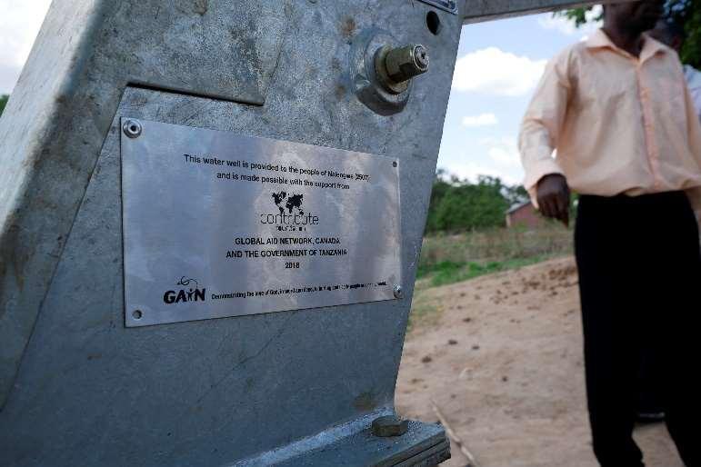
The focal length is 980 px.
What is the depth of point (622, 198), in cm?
322.5
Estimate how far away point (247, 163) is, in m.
2.151
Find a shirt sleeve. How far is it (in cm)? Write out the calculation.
Location: (544, 123)
Endpoints: (533, 201), (560, 54)
Span in the image = √((560 - 533)² + (201 - 54)²) = 149 px
Actual span ≈ 50.0 cm
Depth = focal length · actual span / span in the image = 980 · 50.0 / 149 = 328.9 cm
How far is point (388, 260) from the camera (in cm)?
229.2
